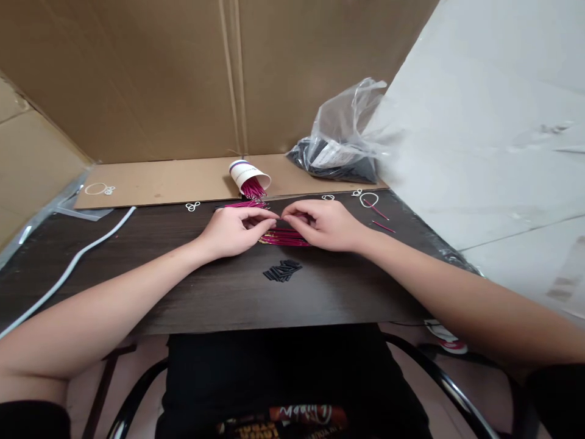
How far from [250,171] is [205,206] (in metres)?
0.140

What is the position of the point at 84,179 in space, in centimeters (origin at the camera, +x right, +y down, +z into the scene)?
(-51.8, -13.3, 39.9)

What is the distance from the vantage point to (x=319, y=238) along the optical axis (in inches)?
11.58

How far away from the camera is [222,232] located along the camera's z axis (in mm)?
262

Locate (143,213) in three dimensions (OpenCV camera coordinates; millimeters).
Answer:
(-320, -17, 368)

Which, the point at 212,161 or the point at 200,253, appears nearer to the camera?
the point at 200,253

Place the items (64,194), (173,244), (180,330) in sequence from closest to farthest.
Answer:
(180,330) < (173,244) < (64,194)

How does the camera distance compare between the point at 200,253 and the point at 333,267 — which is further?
the point at 333,267

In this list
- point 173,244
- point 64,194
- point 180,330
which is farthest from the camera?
point 64,194

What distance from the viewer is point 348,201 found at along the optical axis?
18.42 inches

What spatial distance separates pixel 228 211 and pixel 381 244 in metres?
0.224

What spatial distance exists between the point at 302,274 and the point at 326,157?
0.299m

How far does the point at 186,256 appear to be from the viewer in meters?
0.242

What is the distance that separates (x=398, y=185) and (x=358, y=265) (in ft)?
0.867

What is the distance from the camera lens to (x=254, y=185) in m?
0.430

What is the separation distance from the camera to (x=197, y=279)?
0.957 ft

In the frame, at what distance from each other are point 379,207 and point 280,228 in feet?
0.759

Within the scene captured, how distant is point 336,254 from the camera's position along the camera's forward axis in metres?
0.361

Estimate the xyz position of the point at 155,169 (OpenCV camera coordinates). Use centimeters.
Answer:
(-35.0, -17.1, 44.2)

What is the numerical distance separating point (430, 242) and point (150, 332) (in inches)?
20.11

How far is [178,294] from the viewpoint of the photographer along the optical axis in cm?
27.3

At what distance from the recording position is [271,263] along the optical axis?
32.8cm
